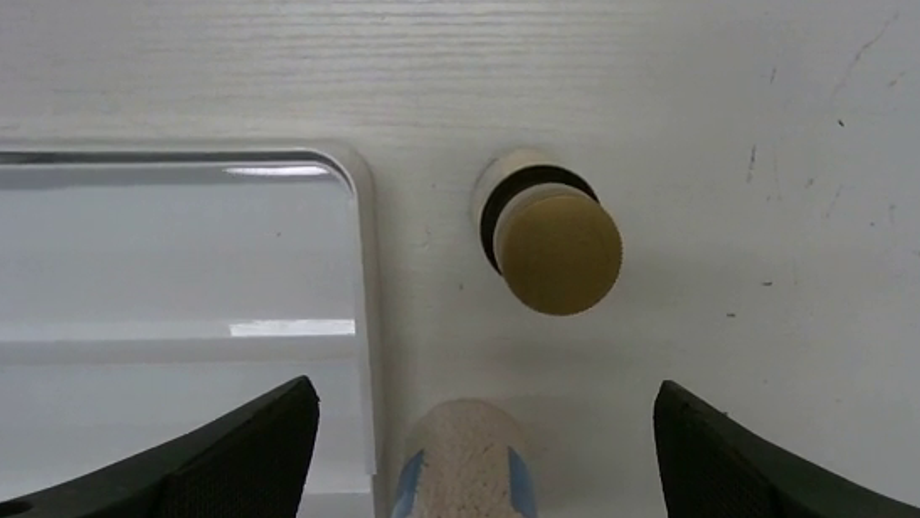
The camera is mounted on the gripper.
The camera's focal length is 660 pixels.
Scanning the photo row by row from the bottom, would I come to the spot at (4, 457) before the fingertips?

Yes.

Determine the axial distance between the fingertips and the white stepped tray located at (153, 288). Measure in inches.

That'd be 4.4 in.

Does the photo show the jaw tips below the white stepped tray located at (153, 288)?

Yes.

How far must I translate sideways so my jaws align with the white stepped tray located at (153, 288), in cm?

Looks like 15.3 cm to the left.

